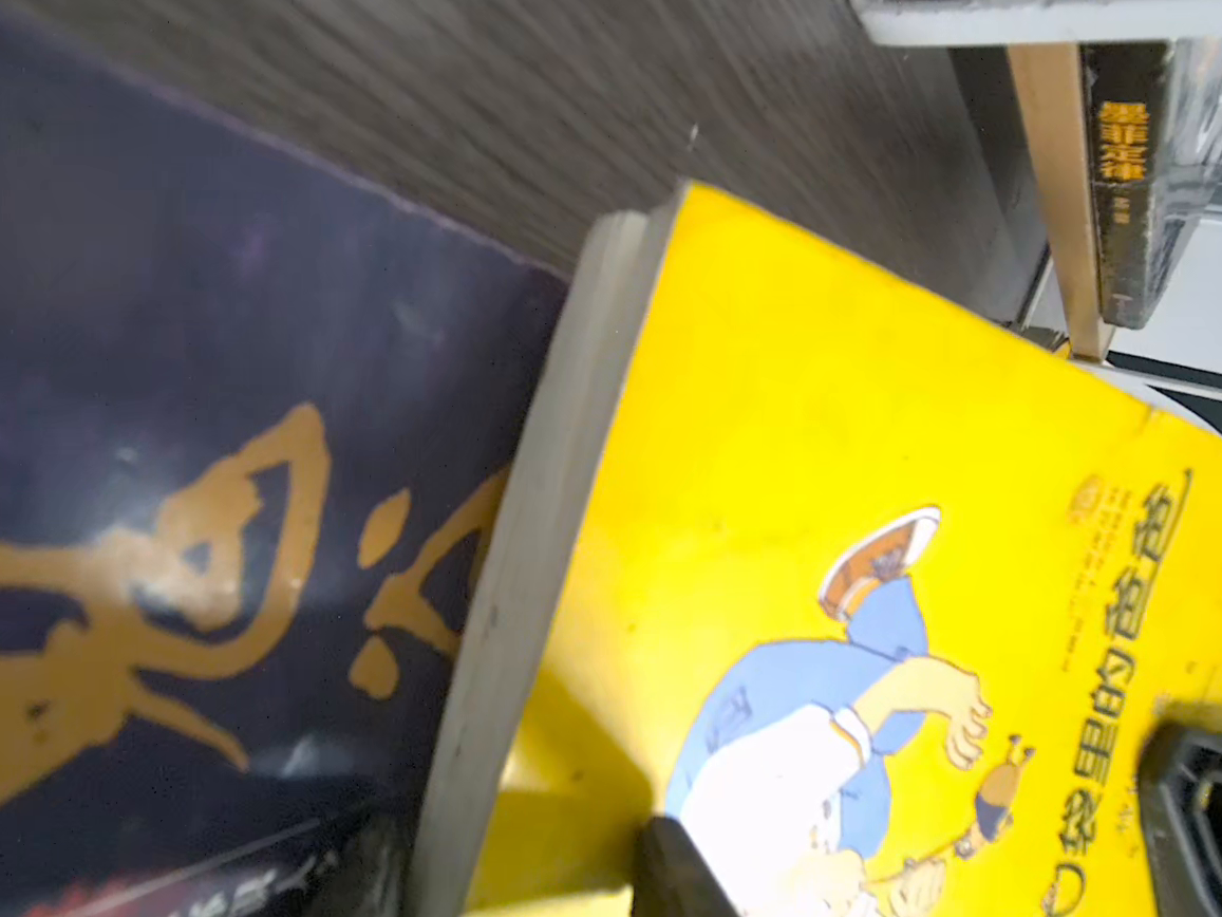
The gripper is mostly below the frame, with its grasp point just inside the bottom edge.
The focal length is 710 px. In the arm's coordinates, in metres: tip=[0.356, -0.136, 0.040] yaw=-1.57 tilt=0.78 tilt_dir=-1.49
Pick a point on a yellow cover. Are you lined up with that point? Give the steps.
Yellow cover: at (847, 510)
Going straight down, the gripper lands at: (510, 867)
Error right in the image ≈ 0.044 m
Error up in the image ≈ 0.041 m
Image right, in the arm's axes = (cos(yaw), sin(yaw)) = (cos(-1.57), sin(-1.57)) = (0.001, -1.000)
Image up, in the arm's axes = (-sin(yaw), cos(yaw)) = (1.000, 0.001)
Move = error right × image right + error up × image up = 0.044 × (0.001, -1.000) + 0.041 × (1.000, 0.001) = (0.041, -0.044) m
New position = tip + move = (0.356, -0.136) + (0.041, -0.044) = (0.397, -0.180) m
Length of the move = √(0.041² + (-0.044)²) = 0.060 m
Lined up (within 0.02 m)? 0.060 ≥ 0.02, so no
